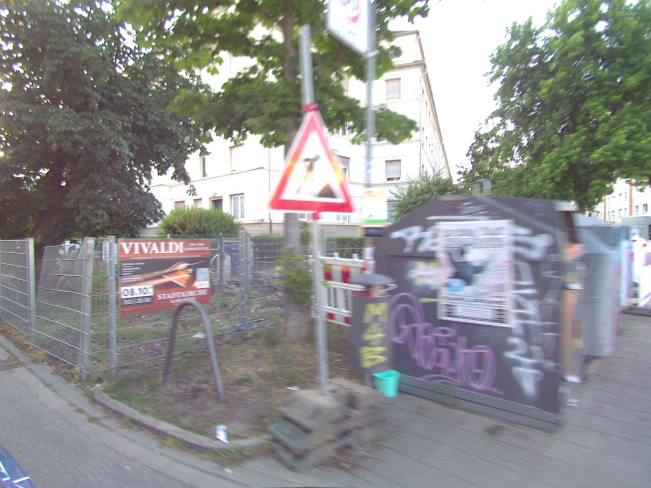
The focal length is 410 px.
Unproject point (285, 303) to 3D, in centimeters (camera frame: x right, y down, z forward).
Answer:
(-79, 112, 790)

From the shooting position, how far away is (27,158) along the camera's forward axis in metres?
8.19

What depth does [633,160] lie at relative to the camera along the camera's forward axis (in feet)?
46.4

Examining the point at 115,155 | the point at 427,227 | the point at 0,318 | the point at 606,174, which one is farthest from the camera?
the point at 606,174

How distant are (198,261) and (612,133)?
50.9 feet

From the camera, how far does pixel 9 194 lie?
867 cm

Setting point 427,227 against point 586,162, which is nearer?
point 427,227

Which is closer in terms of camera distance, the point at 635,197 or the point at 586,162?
the point at 586,162

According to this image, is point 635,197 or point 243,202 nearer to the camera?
point 243,202

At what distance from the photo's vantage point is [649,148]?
543 inches

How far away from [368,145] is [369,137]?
361mm

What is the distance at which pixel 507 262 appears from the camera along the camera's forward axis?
10.5ft

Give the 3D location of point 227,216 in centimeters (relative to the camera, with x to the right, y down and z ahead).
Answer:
(-544, -145, 2231)

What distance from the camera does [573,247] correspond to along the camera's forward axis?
2999 millimetres

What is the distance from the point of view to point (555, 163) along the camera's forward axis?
51.6 feet

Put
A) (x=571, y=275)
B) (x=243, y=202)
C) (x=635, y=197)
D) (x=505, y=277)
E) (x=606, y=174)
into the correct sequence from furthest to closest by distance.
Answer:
(x=635, y=197)
(x=243, y=202)
(x=606, y=174)
(x=505, y=277)
(x=571, y=275)

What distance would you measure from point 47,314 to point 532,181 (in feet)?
54.6

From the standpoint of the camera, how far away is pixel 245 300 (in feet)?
28.5

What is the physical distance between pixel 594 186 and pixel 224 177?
19.6 meters

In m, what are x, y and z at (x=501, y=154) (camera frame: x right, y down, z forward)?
(8.17, -4.07, 19.24)

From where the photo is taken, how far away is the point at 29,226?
36.8 feet

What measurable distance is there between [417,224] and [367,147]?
826mm

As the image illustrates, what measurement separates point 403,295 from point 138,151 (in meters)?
7.73
